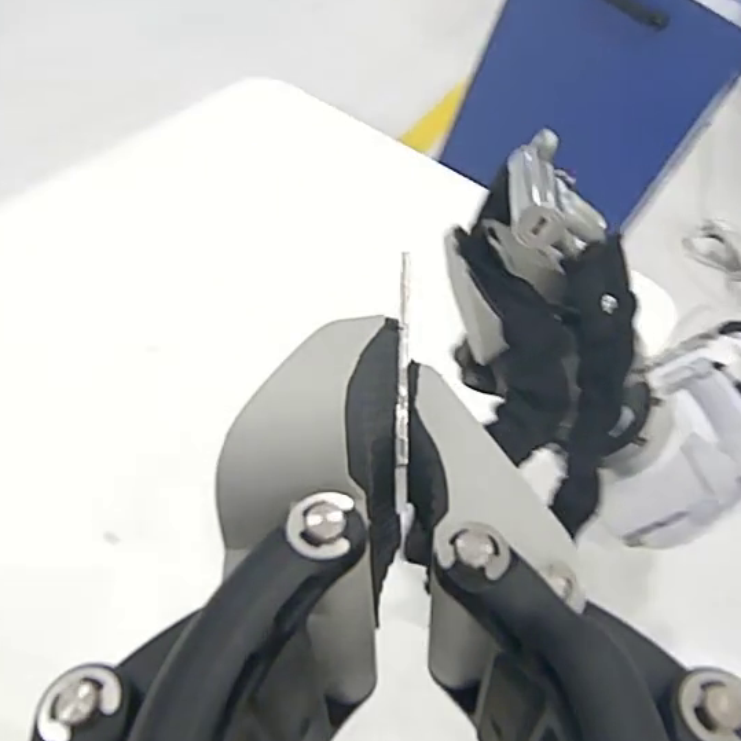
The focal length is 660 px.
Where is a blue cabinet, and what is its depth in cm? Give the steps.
Location: (609, 50)
Edge pixels: (495, 23), (710, 119)
Size in the image = sqrt((710 - 495)^2 + (119 - 23)^2) = 235 px
True size ≈ 41.3 cm
Distance from the camera = focal length * true size / size in the image = 660 * 41.3 / 235 = 116.0 cm
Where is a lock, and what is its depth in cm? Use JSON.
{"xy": [543, 211], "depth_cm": 24.7}
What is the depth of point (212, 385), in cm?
48.1
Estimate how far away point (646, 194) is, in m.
1.201
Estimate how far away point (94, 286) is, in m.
0.504
